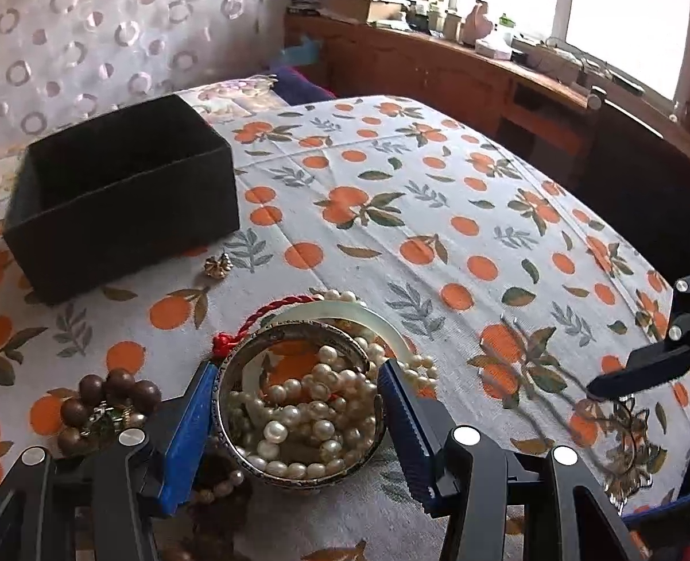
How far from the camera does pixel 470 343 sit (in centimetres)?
16.7

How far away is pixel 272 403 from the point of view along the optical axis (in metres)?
0.124

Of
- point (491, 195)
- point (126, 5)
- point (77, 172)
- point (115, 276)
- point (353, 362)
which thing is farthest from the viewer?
point (126, 5)

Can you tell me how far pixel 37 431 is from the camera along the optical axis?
102 millimetres

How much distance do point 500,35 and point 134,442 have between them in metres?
1.739

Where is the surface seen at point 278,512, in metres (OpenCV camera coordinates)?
(-0.021, 0.083, 0.106)

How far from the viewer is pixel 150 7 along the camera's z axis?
1.240 meters

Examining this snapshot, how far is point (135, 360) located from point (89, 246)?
63 mm

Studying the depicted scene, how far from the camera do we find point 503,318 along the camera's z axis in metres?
0.181

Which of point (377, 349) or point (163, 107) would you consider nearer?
point (377, 349)

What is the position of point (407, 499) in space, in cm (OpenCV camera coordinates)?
(2.6, 8.2, 11.4)

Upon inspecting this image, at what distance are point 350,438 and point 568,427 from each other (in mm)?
112

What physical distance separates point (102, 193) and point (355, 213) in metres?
0.152

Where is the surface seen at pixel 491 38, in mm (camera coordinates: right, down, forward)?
(633, -969, 1107)

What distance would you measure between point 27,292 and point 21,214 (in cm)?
5.1

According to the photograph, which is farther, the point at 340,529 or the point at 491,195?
the point at 491,195

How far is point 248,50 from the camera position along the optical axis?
1.756m

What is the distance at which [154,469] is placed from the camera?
65 millimetres

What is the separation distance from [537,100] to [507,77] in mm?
137

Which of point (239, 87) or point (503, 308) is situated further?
point (239, 87)

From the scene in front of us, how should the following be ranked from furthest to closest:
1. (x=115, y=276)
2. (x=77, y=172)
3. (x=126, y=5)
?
(x=126, y=5) → (x=77, y=172) → (x=115, y=276)

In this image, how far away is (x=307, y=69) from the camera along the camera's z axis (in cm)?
163.5

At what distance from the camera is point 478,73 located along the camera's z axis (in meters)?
1.098
